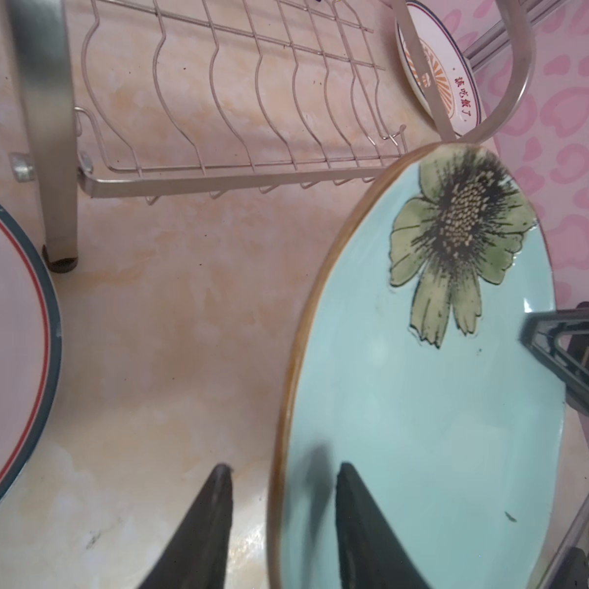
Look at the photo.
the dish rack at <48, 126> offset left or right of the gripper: left: 61 mm
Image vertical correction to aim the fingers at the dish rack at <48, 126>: up
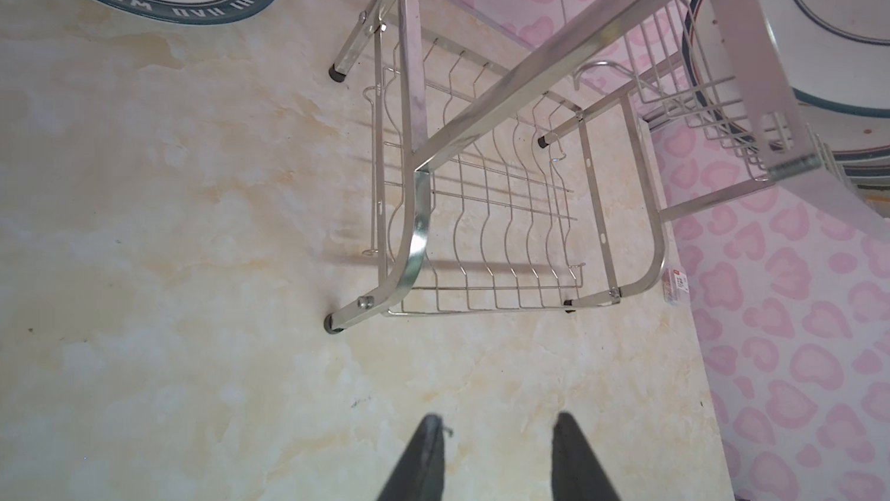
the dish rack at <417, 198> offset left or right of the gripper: left: 44 mm
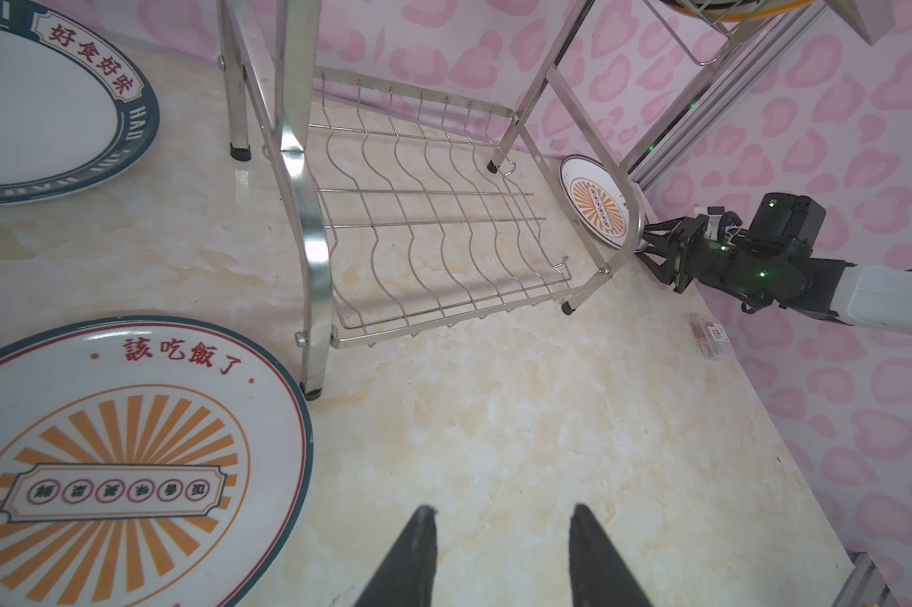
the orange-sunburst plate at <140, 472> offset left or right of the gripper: left: 206 mm
